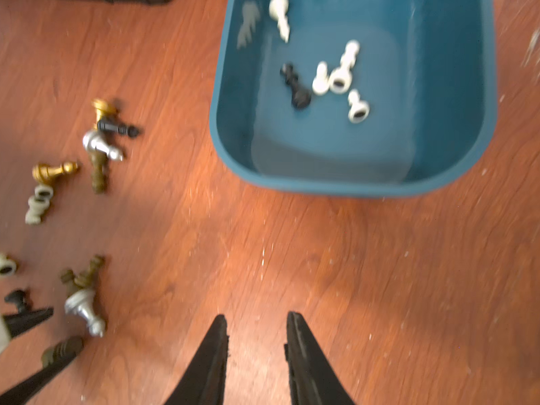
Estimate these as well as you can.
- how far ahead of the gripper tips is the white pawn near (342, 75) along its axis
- 15.8 cm.
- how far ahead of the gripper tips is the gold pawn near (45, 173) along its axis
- 16.7 cm.
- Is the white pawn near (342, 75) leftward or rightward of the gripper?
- Right.
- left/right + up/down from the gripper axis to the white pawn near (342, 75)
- Right: 6.7 cm; up: 9.1 cm.
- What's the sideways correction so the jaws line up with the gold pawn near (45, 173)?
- Left: 23.8 cm.
